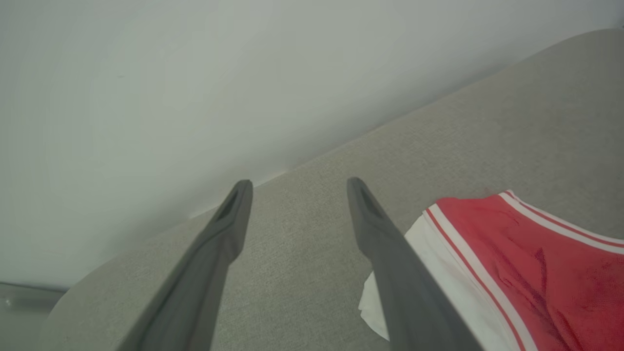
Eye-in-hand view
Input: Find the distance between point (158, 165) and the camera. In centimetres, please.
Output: 43.9 cm
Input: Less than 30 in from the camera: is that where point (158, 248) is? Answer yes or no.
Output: Yes
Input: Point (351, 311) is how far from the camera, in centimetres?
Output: 22.3 cm
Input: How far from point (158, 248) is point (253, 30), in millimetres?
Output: 322 mm
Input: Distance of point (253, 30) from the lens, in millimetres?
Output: 317 mm
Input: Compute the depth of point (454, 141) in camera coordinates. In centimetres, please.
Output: 31.2 cm
